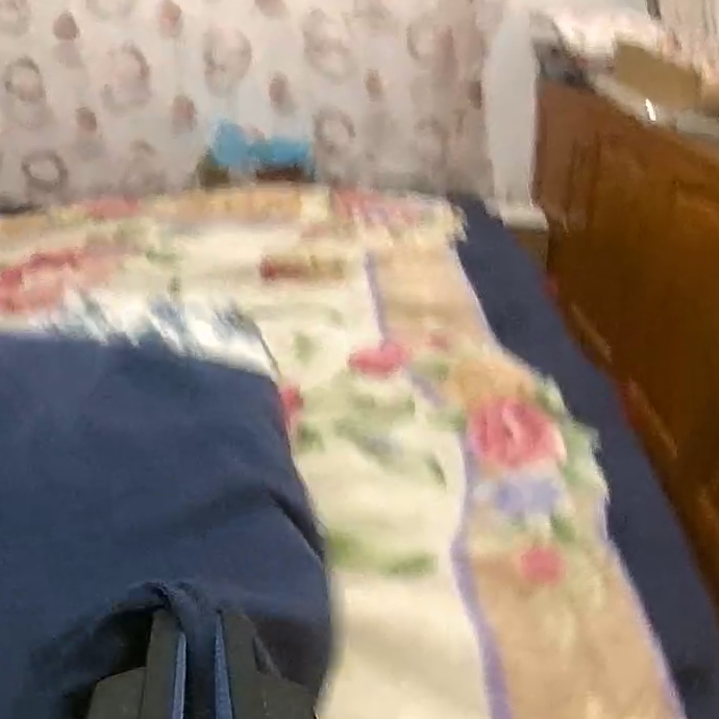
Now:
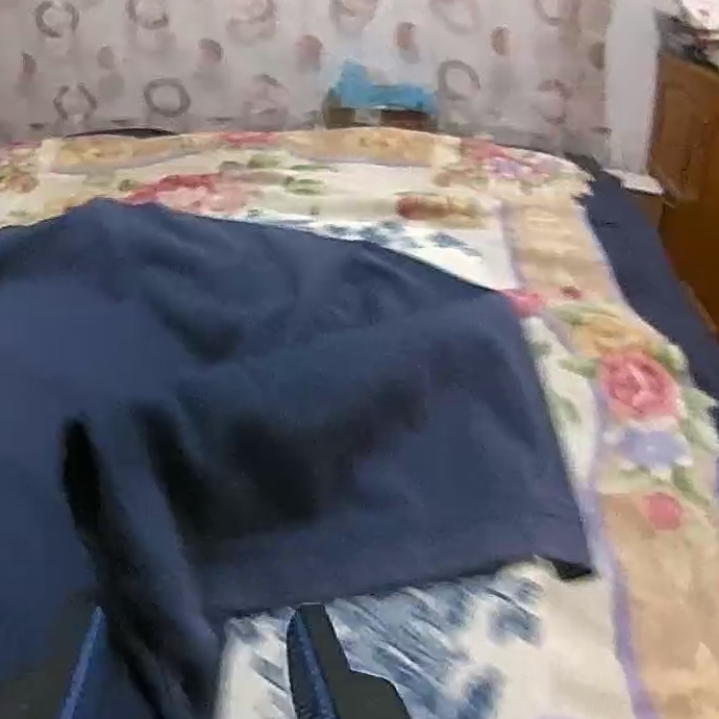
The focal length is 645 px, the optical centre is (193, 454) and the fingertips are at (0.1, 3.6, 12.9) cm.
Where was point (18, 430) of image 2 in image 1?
out of view
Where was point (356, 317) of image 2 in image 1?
[136, 423]
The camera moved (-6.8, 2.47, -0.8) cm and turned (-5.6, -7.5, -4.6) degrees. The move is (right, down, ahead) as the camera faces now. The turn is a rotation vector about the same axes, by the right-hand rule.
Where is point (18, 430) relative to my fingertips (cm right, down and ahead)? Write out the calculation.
In image 1: out of view, so can't triangulate
Depth: about 24.3 cm
Right of the camera: about -6.8 cm
Down from the camera: about -0.9 cm
From the fingertips = (right, down, depth) - fingertips = (-6.8, -0.9, 24.3) - (0.1, 3.6, 12.9) = (-6.9, -4.5, 11.4) cm
Between the fingers? no
